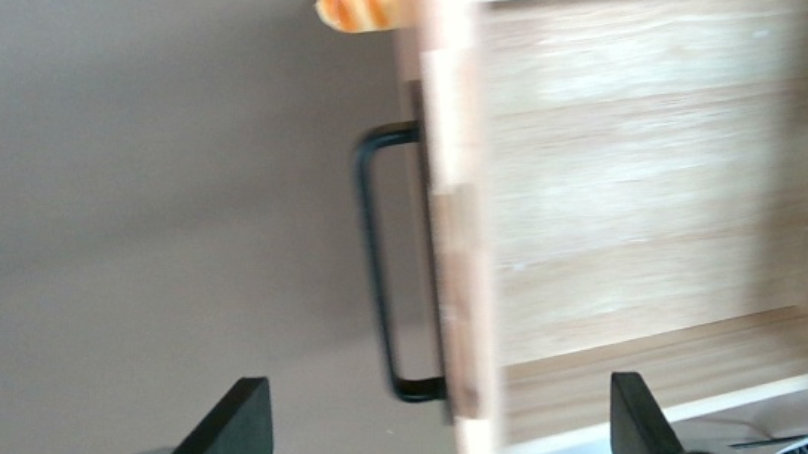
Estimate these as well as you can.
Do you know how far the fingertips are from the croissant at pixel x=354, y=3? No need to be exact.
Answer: Close to 36 centimetres.
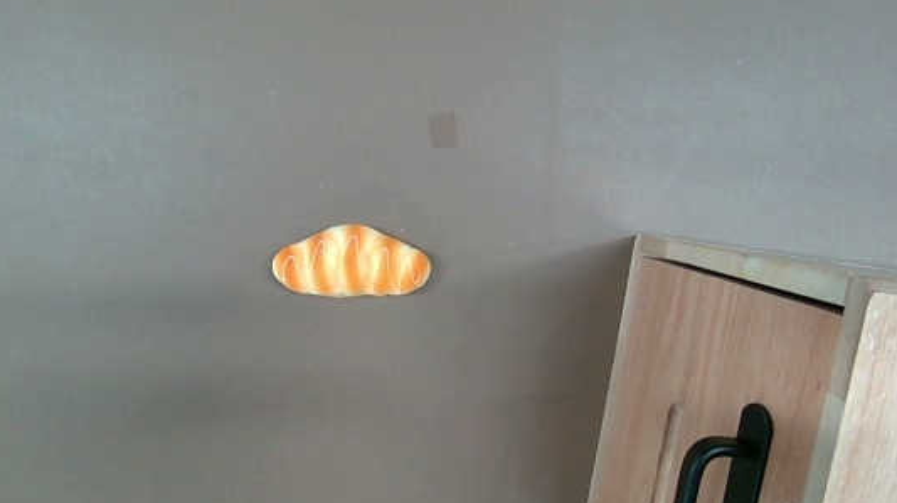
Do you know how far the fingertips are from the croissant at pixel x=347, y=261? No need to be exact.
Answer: Close to 40 centimetres.
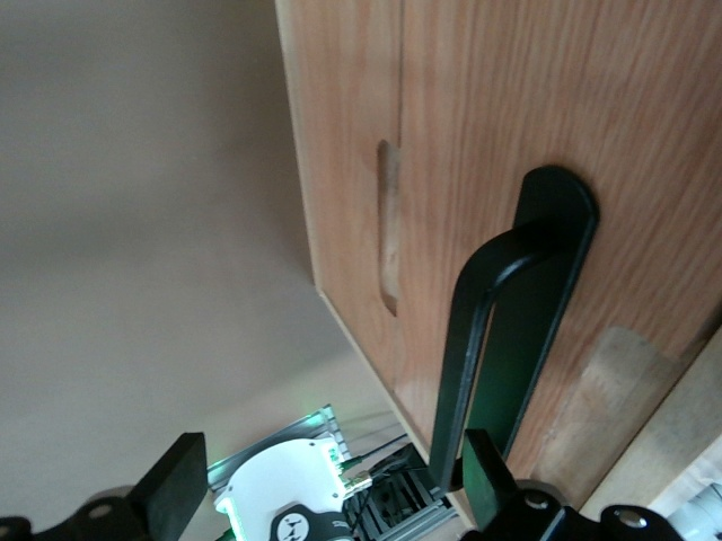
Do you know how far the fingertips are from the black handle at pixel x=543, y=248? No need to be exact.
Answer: Close to 10 centimetres.
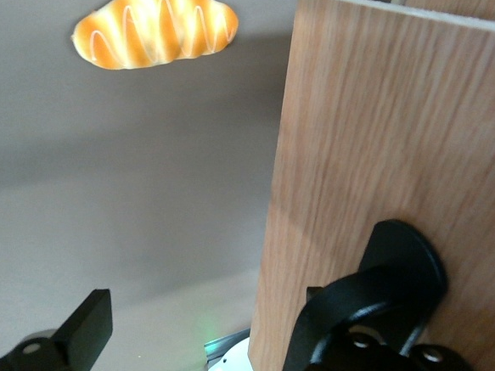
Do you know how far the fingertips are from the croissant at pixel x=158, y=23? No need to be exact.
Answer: Close to 19 centimetres.
